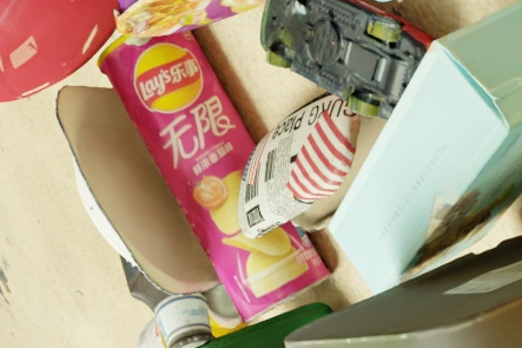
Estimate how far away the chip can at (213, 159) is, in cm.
74.8
